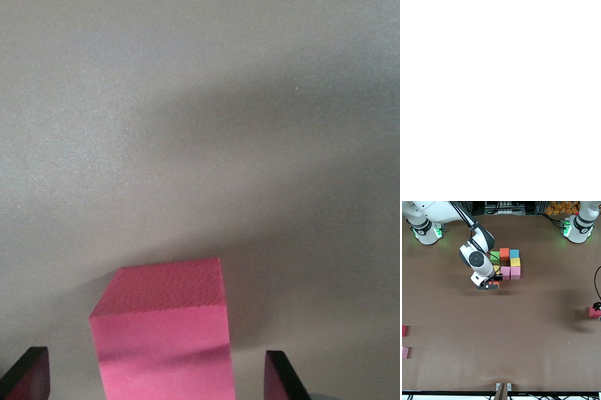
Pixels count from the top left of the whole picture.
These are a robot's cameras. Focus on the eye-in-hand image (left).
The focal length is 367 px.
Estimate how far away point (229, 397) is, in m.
0.166
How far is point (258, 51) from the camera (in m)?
0.181
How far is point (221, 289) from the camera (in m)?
0.168
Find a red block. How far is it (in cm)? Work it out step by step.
Pixel: (163, 354)
Edge pixels: (96, 351), (229, 338)
Apparent span = sqrt((229 - 96)^2 + (351 - 338)^2) = 134 px
Actual span ≈ 6.0 cm
Depth = focal length * actual span / apparent span = 367 * 6.0 / 134 = 16.4 cm
